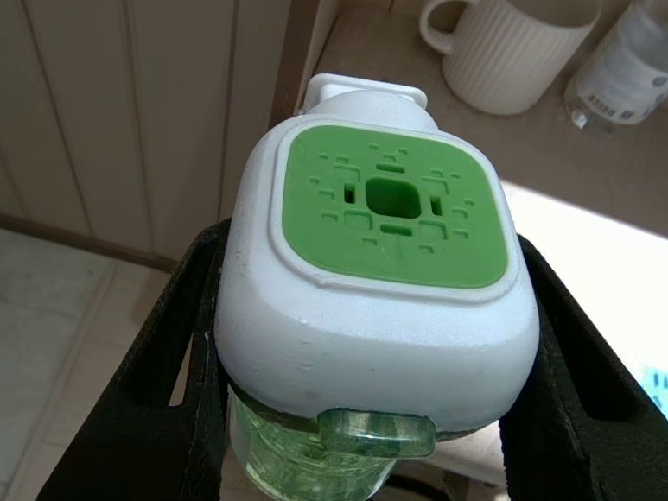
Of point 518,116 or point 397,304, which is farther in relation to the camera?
point 518,116

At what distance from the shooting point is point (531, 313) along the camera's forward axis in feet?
0.307

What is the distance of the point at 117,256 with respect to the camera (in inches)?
43.82

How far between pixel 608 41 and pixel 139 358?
1.503 feet

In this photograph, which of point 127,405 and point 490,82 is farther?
point 490,82

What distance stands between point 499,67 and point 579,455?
1.297 feet

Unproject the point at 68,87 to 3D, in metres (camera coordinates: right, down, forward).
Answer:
(-0.349, -0.214, 0.723)

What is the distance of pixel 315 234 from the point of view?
0.090 metres

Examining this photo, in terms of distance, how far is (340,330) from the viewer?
82mm

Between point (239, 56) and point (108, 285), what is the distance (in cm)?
63.2

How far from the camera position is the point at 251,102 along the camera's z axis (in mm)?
683

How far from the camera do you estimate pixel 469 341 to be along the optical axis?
0.085 metres

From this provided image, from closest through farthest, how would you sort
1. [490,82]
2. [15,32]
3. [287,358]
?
[287,358]
[490,82]
[15,32]

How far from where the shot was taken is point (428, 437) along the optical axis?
0.087 meters

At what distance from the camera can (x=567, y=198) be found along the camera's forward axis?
44.6cm

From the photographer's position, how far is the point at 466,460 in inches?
13.75

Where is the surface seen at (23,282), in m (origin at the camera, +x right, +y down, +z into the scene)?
(-0.595, 0.062, 1.047)

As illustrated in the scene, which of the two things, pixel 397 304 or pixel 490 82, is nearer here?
pixel 397 304

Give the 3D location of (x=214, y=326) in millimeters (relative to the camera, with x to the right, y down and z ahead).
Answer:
(-21, 13, 96)

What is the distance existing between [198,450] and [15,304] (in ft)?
3.639

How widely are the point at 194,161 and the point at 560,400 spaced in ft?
2.530

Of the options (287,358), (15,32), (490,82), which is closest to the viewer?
(287,358)
